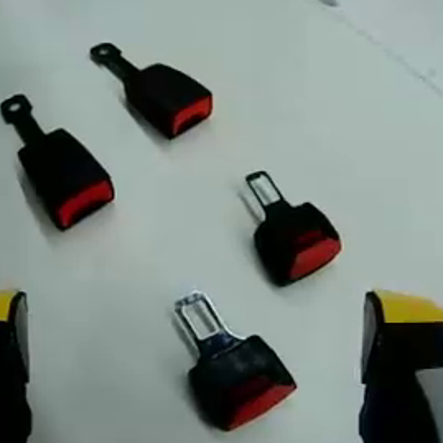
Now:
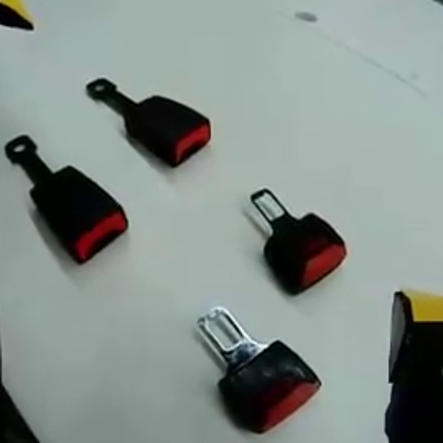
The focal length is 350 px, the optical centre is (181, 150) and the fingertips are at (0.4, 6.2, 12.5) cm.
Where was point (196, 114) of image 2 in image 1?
[199, 86]
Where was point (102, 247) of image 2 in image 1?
[86, 216]
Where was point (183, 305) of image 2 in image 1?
[163, 285]
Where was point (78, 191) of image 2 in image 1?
[67, 155]
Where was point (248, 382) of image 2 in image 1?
[220, 375]
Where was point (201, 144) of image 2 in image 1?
[201, 117]
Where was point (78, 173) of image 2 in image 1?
[69, 137]
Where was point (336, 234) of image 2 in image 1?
[332, 227]
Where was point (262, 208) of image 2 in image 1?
[257, 191]
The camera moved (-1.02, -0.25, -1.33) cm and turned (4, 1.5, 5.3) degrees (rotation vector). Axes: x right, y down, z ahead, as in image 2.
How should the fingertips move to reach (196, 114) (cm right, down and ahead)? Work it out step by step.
In image 1: (199, 86)
Lens distortion: small
Without the rotation = (199, 86) rotated by (-4, -1.5, -5.3) degrees = (185, 110)
Disparity in x = 185 - 196 = -11 px
Pixels from centre = 185 - 181 = 4 px
Depth = (focal length · move right - pixels from centre · move ahead) / disparity = (350 · (-1.02) - 4 · (-1.33)) / (-11) = (-357 - (-5.32)) / (-11) = -351.68 / (-11) = 32.0 cm
Right of the camera = (x - centre x) · depth / focal length = (196 - 181) · 32.0 / 350 = 1.4 cm
Down from the camera = (y - centre y) · depth / focal length = (114 - 150) · 32.0 / 350 = -3.3 cm
Offset = (right, down, depth) - fingertips = (1.4, -3.3, 32.0) - (0.4, 6.2, 12.5) = (1.0, -9.5, 19.5) cm
Is that point where the fingertips would close? no
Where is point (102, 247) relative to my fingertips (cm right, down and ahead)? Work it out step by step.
In image 1: (86, 216)
Lens distortion: small
Without the rotation = (86, 216) rotated by (-4, -1.5, -5.3) degrees = (82, 251)
Disparity in x = 82 - 102 = -20 px
Pixels from centre = 82 - 181 = -99 px
Depth = (focal length · move right - pixels from centre · move ahead) / disparity = (350 · (-1.02) - (-99) · (-1.33)) / (-20) = (-357 - 131.67) / (-20) = -488.67 / (-20) = 24.4 cm
Right of the camera ≈ -5.7 cm
Down from the camera ≈ 7.1 cm
Offset = (right, down, depth) - fingertips = (-5.7, 7.1, 24.4) - (0.4, 6.2, 12.5) = (-6.1, 0.9, 11.9) cm
Is that point where the fingertips would close? no
